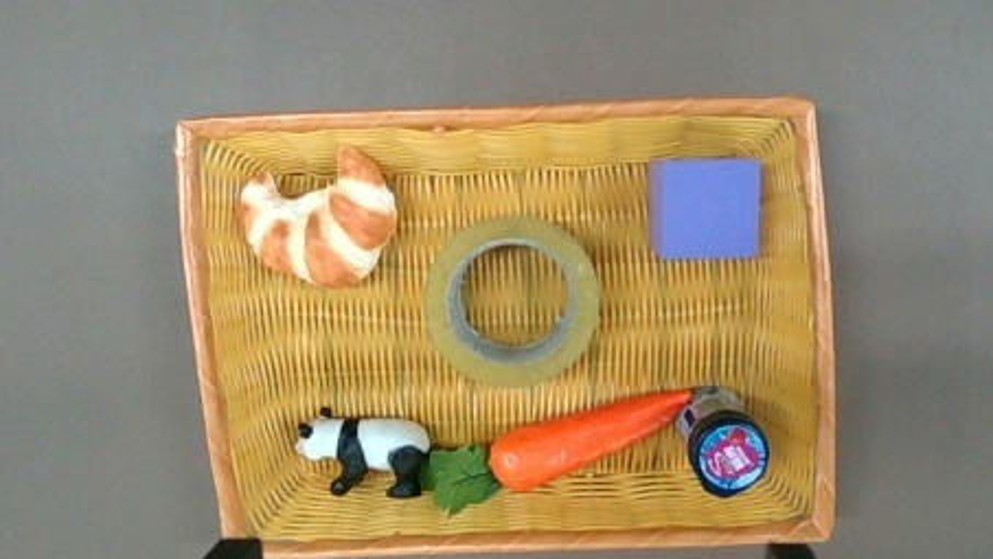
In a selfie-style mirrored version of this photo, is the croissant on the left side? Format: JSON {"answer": "no"}
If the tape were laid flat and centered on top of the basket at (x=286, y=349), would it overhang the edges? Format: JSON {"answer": "no"}
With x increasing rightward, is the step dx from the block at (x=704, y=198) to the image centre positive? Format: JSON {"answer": "no"}
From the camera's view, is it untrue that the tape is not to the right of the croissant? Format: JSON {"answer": "yes"}
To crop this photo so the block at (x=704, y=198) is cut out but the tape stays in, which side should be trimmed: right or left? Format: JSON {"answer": "right"}
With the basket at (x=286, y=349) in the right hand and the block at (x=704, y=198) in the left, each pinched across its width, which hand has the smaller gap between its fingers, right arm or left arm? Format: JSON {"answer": "left arm"}
